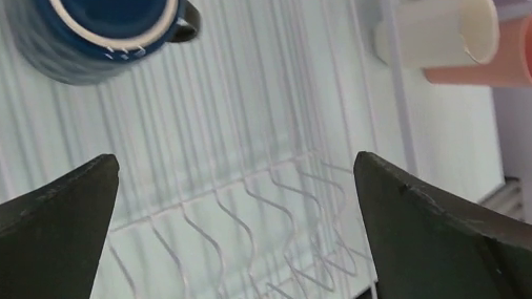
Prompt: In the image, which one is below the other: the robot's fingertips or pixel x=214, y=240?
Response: Pixel x=214, y=240 appears below the robot's fingertips in the image.

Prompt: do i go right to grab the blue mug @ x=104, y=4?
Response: No.

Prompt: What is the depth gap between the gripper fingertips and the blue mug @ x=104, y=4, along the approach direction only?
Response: Approx. 9.7 centimeters.

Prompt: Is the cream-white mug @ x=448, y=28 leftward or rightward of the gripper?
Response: Right, judging by the image.

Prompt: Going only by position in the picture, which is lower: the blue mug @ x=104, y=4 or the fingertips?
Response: The fingertips are lower in the picture.

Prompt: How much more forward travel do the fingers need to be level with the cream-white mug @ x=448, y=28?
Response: 24.3 centimeters ahead.

